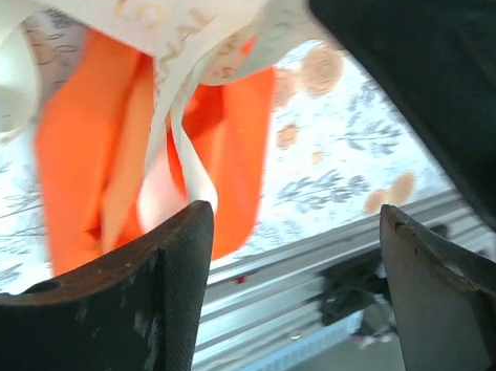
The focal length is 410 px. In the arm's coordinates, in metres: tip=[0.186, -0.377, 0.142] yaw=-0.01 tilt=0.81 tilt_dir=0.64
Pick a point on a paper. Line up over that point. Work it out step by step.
Paper: pixel (141, 6)
Going straight down, the gripper lands at: (212, 158)
Error right in the picture ≈ -0.022 m
Error up in the picture ≈ 0.068 m
Picture right, in the arm's axes = (cos(yaw), sin(yaw)) = (cos(-0.01), sin(-0.01)) = (1.000, -0.010)
Picture up, in the arm's axes = (-sin(yaw), cos(yaw)) = (0.010, 1.000)
Move = error right × picture right + error up × picture up = -0.022 × (1.000, -0.010) + 0.068 × (0.010, 1.000) = (-0.021, 0.068) m
New position = tip + move = (0.186, -0.377) + (-0.021, 0.068) = (0.165, -0.309) m
Length of the move = √((-0.021)² + 0.068²) = 0.071 m
Lined up to begin with (within 0.02 m)? 0.071 ≥ 0.02, so no
